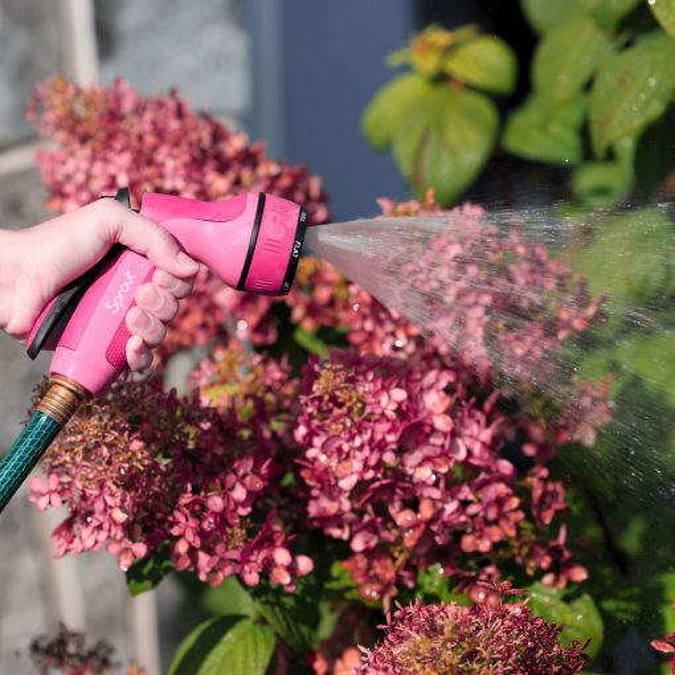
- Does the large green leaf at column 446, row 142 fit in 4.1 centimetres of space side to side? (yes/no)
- No.
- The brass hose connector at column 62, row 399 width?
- 2.4 centimetres.
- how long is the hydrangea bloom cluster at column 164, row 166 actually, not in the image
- 25.4 centimetres.
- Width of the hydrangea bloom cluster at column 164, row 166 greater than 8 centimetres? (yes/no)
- Yes.
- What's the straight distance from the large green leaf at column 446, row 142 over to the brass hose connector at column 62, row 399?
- 52.4 centimetres.
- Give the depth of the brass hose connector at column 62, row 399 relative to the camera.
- 92.5 centimetres.
